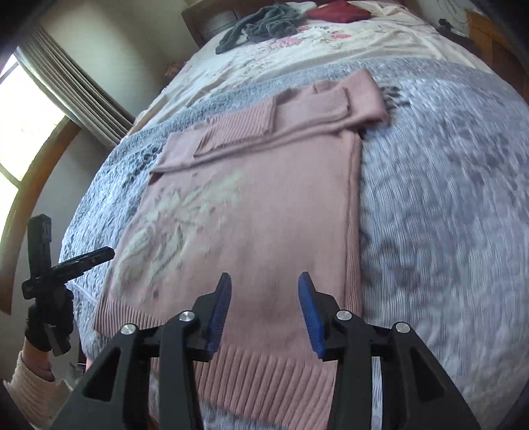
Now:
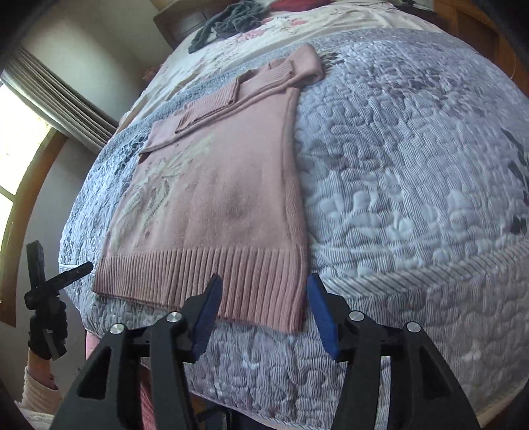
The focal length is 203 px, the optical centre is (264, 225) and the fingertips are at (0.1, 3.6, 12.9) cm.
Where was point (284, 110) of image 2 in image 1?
[346, 172]
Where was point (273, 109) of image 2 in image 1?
[326, 162]
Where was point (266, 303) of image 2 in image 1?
[299, 412]
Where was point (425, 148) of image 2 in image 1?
[494, 263]
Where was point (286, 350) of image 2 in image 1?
out of view
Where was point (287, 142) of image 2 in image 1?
[352, 231]
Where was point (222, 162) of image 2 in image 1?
[254, 227]
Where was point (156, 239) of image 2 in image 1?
[167, 306]
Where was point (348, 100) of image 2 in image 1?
[426, 176]
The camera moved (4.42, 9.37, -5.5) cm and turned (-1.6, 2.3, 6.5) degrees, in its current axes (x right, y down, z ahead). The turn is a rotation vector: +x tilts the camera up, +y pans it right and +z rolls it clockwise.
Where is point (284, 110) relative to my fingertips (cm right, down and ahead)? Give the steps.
Match in image 1: (346, 172)
Lens distortion: too large to triangulate
Depth by eye ≈ 26.1 cm
Right of the camera ≈ 2.9 cm
Down from the camera ≈ -16.7 cm
Offset = (right, down, depth) - fingertips = (2.9, -16.7, 26.1) - (0.1, 3.6, 12.9) = (2.8, -20.3, 13.2) cm
Would closing now pinch that exact spot? no
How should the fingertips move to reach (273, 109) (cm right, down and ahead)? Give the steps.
Match in image 1: (326, 162)
Lens distortion: too large to triangulate
Depth by eye ≈ 28.3 cm
Right of the camera ≈ 1.4 cm
Down from the camera ≈ -18.2 cm
Offset = (right, down, depth) - fingertips = (1.4, -18.2, 28.3) - (0.1, 3.6, 12.9) = (1.3, -21.8, 15.4) cm
Would closing now pinch that exact spot? no
